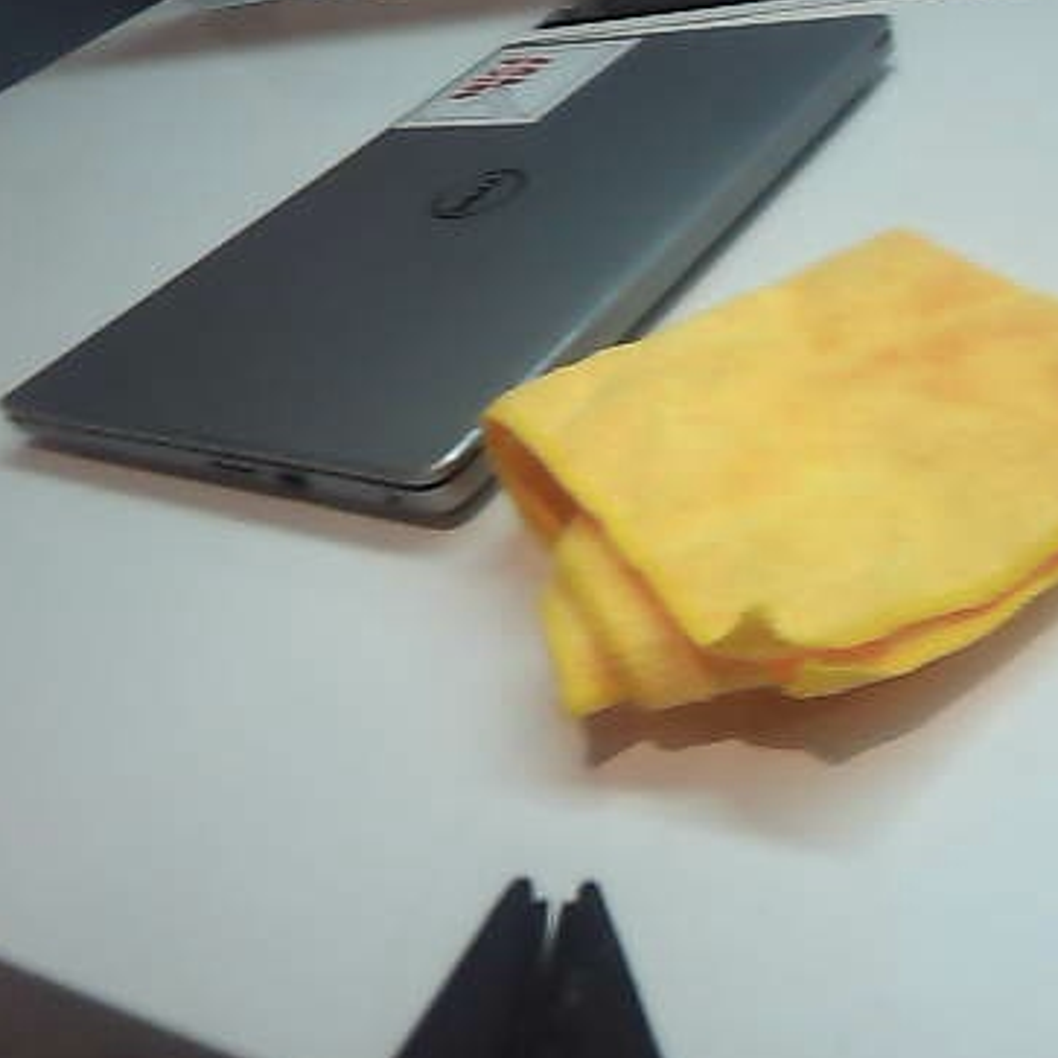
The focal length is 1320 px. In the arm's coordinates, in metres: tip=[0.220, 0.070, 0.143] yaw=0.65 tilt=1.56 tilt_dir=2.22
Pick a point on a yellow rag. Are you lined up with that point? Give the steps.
Yellow rag: at (802, 491)
Going straight down, the gripper lands: below the picture
Offset right in the picture ≈ 0.009 m
Offset up in the picture ≈ 0.197 m
Picture right, in the arm's axes = (cos(yaw), sin(yaw)) = (cos(0.65), sin(0.65)) = (0.796, 0.605)
Picture up, in the arm's axes = (-sin(yaw), cos(yaw)) = (-0.605, 0.796)
Move = offset right × picture right + offset up × picture up = 0.009 × (0.796, 0.605) + 0.197 × (-0.605, 0.796) = (-0.112, 0.162) m
Goal = tip + move = (0.220, 0.070) + (-0.112, 0.162) = (0.108, 0.232) m
Length of the move = √((-0.112)² + 0.162²) = 0.197 m
Lined up (within 0.02 m)? 0.197 ≥ 0.02, so no
